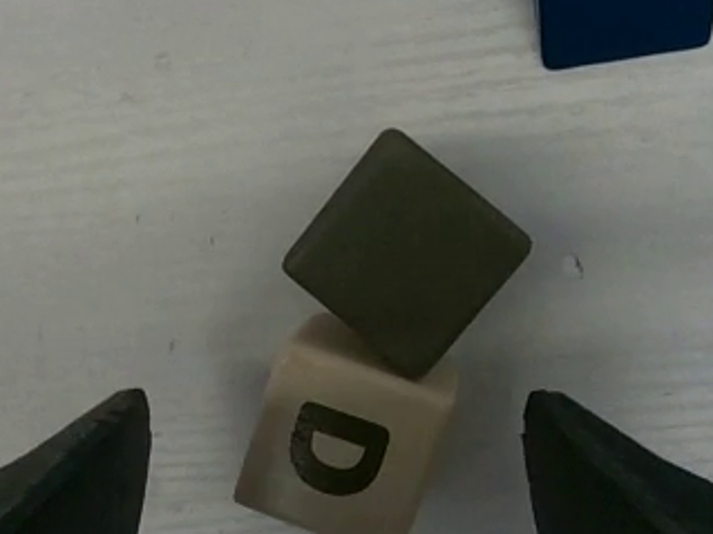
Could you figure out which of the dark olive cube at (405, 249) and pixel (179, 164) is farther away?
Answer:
pixel (179, 164)
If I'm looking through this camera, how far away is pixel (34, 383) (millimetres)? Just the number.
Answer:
176
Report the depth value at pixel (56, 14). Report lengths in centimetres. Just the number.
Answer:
16.7
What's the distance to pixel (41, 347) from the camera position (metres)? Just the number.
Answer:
0.175
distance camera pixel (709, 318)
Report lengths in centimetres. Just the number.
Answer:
15.8
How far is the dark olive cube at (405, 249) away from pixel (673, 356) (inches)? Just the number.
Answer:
2.3
